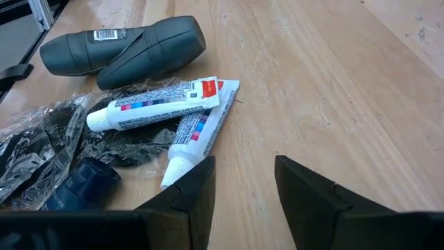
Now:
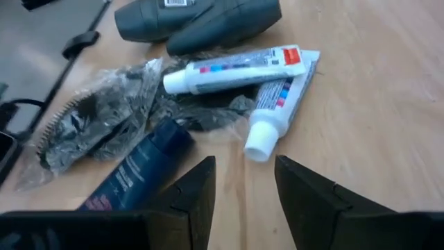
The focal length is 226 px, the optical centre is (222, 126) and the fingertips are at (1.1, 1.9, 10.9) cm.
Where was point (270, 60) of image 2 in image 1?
[189, 94]
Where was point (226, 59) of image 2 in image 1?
[149, 94]
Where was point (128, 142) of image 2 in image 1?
[51, 185]
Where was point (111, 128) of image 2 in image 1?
[31, 173]
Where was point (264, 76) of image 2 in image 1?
[182, 110]
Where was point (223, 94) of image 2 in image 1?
[147, 128]
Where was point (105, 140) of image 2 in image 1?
[24, 188]
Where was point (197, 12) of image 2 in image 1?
[125, 46]
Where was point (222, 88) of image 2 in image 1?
[145, 123]
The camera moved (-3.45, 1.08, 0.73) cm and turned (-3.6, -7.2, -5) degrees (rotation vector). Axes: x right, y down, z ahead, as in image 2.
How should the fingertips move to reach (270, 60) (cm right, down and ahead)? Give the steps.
In image 1: (189, 94)
Lens distortion: small
With the camera's turn undone = (189, 94) rotated by (3.6, 7.2, 5) degrees = (221, 78)
Shift in x = 221 - 270 = -49 px
Pixels from centre = 221 - 222 = -1 px
Depth = (focal length * move right - pixels from centre * move ahead) / shift = (226 * (-3.45) - (-1) * 0.73) / (-49) = (-779.7 - (-0.73)) / (-49) = -778.97 / (-49) = 15.9 cm
Right of the camera = (x - centre x) * depth / focal length = (270 - 222) * 15.9 / 226 = 3.4 cm
Down from the camera = (y - centre y) * depth / focal length = (60 - 126) * 15.9 / 226 = -4.6 cm
Offset = (right, down, depth) - fingertips = (3.4, -4.6, 15.9) - (1.1, 1.9, 10.9) = (2.3, -6.5, 5.0) cm
Between the fingers? no
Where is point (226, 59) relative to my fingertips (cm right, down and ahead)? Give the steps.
In image 1: (149, 94)
Lens distortion: small
With the camera's turn undone = (149, 94) rotated by (3.6, 7.2, 5) degrees = (182, 76)
Shift in x = 182 - 226 = -44 px
Pixels from centre = 182 - 222 = -40 px
Depth = (focal length * move right - pixels from centre * move ahead) / shift = (226 * (-3.45) - (-40) * 0.73) / (-44) = (-779.7 - (-29.2)) / (-44) = -750.5 / (-44) = 17.1 cm
Right of the camera = (x - centre x) * depth / focal length = (226 - 222) * 17.1 / 226 = 0.3 cm
Down from the camera = (y - centre y) * depth / focal length = (59 - 126) * 17.1 / 226 = -5.1 cm
Offset = (right, down, depth) - fingertips = (0.3, -5.1, 17.1) - (1.1, 1.9, 10.9) = (-0.8, -7.0, 6.2) cm
Between the fingers? no
